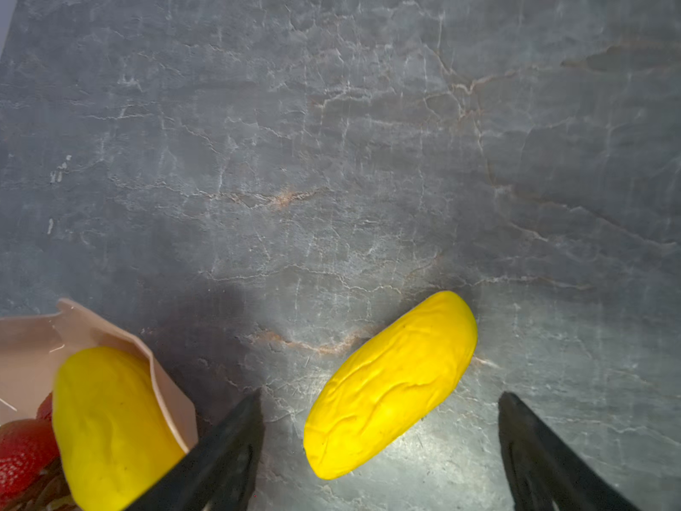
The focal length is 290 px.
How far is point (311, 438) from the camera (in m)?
0.163
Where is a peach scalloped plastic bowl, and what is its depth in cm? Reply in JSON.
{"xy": [41, 341], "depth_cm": 22.2}
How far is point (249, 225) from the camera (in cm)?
23.0
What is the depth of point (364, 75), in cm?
21.0
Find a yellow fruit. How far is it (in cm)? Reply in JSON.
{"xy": [402, 373], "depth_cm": 15.1}
